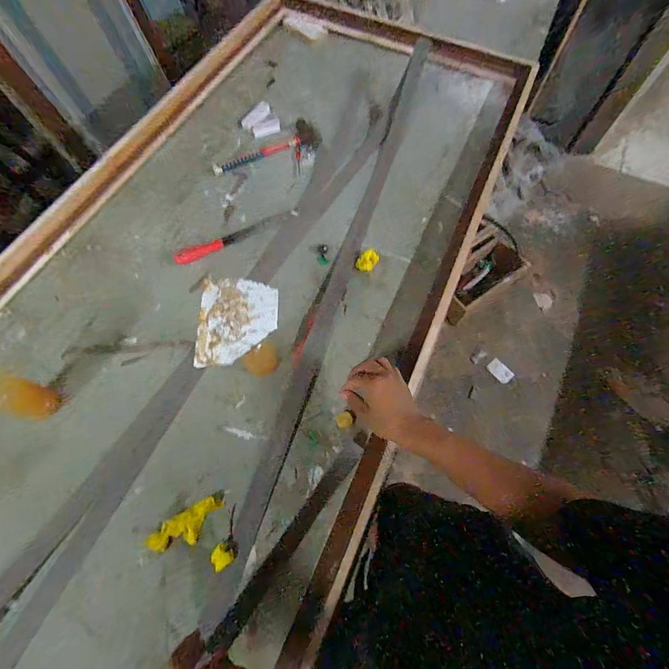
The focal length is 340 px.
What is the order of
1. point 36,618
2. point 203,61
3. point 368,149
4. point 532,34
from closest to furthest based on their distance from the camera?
point 36,618 → point 368,149 → point 203,61 → point 532,34

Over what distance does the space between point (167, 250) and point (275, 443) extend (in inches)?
19.15

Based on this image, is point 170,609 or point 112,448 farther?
point 112,448

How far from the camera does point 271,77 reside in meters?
1.010

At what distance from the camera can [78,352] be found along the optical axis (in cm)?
67.2

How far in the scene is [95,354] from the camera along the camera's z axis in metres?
0.667

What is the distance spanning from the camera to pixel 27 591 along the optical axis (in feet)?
1.664

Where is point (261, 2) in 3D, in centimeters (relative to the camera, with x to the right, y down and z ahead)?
(-24.2, -110.7, 113.8)

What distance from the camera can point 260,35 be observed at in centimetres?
108.1

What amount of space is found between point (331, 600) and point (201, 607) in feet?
0.640

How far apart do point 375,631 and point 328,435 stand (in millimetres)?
268

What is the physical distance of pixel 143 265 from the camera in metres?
0.742

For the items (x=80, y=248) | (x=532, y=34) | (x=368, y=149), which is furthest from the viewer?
(x=532, y=34)

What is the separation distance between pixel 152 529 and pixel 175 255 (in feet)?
1.729

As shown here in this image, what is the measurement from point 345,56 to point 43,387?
3.848ft

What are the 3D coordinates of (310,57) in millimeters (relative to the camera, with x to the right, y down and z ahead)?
(-72, -842, 1037)

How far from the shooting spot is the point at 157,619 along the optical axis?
1.636 ft

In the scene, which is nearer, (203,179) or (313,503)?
(313,503)

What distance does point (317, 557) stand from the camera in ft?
1.653

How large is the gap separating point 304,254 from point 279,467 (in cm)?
44.0

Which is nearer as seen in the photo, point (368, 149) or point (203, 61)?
point (368, 149)

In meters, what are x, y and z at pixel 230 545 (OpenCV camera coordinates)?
(-0.159, 0.323, 0.522)

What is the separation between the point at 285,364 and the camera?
0.650 m
